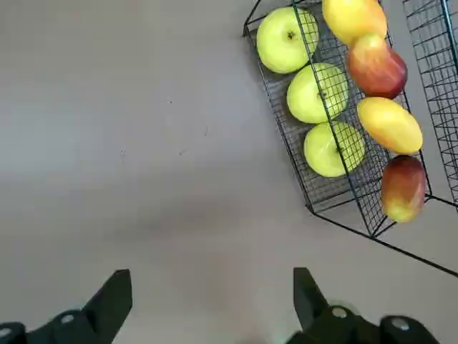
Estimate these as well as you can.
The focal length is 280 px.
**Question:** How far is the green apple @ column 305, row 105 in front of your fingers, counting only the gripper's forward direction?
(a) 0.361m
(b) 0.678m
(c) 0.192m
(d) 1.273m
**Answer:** (a)

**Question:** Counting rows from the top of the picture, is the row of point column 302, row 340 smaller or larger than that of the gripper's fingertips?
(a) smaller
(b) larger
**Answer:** (b)

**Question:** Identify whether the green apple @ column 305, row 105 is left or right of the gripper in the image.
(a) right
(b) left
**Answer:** (a)

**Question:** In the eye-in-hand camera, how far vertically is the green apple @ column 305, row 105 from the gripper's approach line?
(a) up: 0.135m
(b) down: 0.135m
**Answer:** (a)

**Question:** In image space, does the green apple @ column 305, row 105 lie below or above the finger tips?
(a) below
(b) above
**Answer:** (b)

